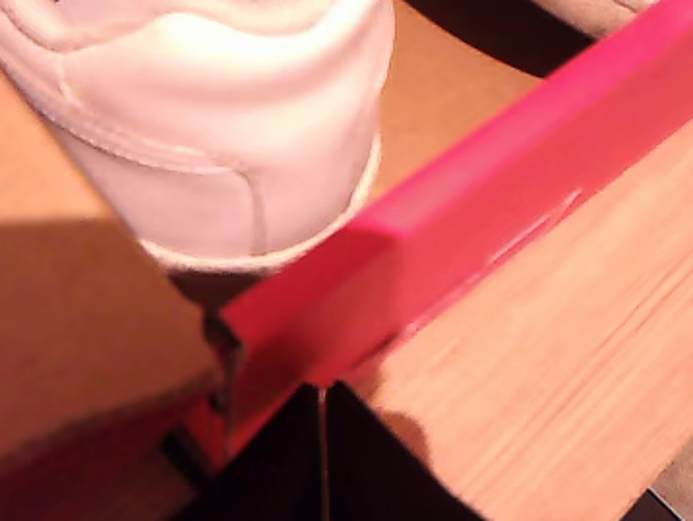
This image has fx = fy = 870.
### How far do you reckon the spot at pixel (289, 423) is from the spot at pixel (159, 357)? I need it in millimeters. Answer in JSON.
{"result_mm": 28}

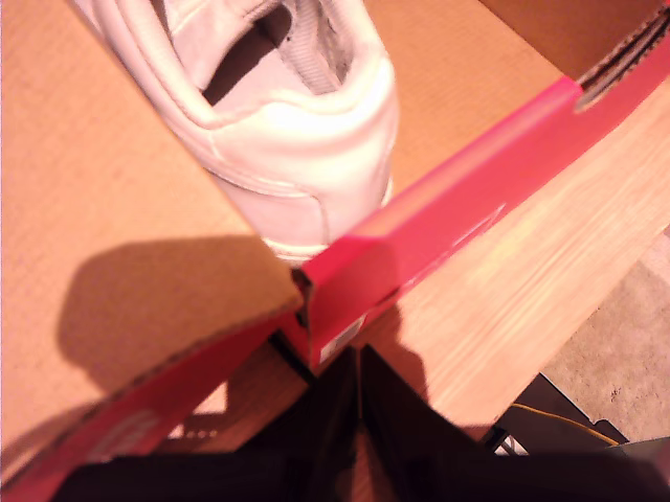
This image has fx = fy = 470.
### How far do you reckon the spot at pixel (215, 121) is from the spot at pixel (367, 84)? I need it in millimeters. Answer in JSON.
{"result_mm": 44}

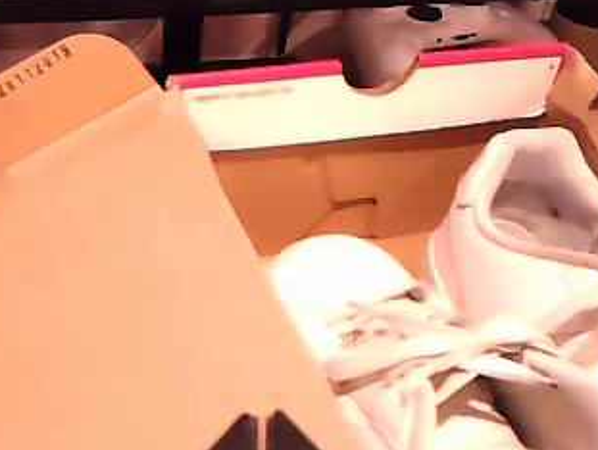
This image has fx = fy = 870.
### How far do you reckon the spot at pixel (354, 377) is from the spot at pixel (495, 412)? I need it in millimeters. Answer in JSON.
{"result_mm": 62}

